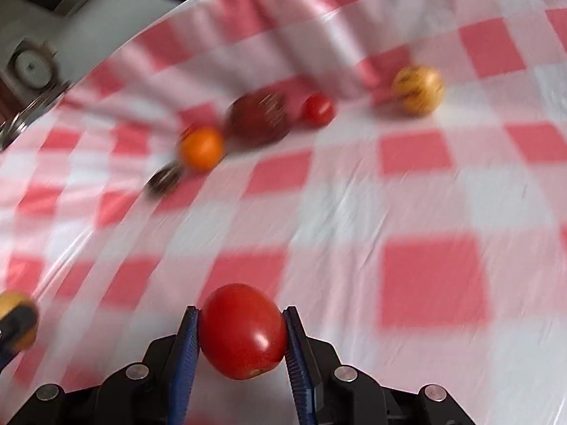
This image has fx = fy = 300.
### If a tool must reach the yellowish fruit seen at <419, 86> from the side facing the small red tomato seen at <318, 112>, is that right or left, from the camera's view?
left

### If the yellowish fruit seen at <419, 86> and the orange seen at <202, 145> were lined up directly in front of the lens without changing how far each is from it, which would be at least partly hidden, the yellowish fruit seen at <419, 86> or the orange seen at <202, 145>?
the orange

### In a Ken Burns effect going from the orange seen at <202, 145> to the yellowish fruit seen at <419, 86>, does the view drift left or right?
right

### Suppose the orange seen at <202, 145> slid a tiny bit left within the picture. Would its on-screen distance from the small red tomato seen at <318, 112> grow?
yes

